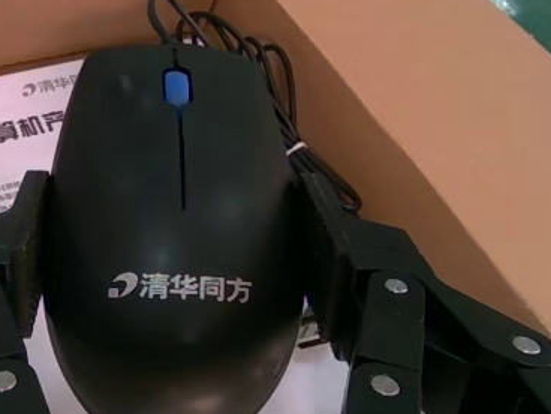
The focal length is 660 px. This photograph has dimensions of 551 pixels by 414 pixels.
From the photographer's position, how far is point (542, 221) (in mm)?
281

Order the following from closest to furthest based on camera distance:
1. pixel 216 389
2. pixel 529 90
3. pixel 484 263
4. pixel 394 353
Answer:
1. pixel 394 353
2. pixel 216 389
3. pixel 484 263
4. pixel 529 90

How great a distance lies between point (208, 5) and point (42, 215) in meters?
0.210

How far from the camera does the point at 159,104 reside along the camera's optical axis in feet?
0.463

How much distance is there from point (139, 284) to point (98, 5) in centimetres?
19.6

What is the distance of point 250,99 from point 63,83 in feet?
0.541

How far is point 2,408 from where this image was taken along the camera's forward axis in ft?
0.263

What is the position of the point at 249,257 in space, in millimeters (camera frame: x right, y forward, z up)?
(-6, 132, -10)

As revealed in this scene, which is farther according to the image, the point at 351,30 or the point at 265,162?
the point at 351,30

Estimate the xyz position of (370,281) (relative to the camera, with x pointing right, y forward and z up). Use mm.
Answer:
(16, 122, -13)

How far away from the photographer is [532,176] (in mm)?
303

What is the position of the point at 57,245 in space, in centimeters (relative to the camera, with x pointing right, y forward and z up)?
(-4.6, 13.3, -0.8)

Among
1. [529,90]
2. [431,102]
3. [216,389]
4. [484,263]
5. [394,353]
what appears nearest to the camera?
[394,353]

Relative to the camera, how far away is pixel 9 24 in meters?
0.261

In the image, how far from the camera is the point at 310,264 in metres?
0.147

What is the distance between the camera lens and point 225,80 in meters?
0.154

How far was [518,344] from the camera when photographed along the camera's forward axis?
0.376 feet

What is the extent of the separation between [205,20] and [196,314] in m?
0.223

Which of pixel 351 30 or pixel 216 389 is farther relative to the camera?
pixel 351 30

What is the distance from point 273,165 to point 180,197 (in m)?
0.027

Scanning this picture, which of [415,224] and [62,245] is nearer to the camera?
[62,245]

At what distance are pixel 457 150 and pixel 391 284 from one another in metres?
0.173

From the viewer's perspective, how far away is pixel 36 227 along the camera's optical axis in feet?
0.421
